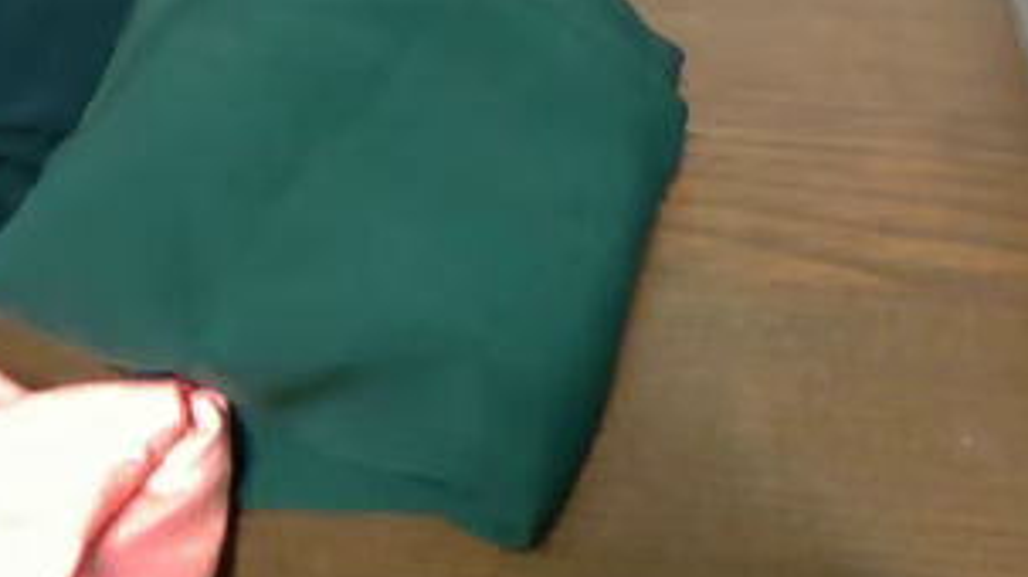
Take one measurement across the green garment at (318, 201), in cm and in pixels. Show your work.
True size: about 12.5 cm
Endpoints: (87, 113), (623, 318)
Size in pixels = sqrt((623 - 87)^2 + (318 - 113)^2) = 574 px
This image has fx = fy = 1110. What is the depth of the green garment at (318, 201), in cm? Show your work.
Distance from the camera = focal length * true size / size in pixels = 1110 * 12.5 / 574 = 24.2 cm
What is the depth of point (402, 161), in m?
0.25
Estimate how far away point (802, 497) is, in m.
0.26
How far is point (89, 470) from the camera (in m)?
0.22
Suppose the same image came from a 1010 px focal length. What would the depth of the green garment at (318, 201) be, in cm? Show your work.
Distance from the camera = focal length * true size / size in pixels = 1010 * 12.5 / 574 = 22.0 cm
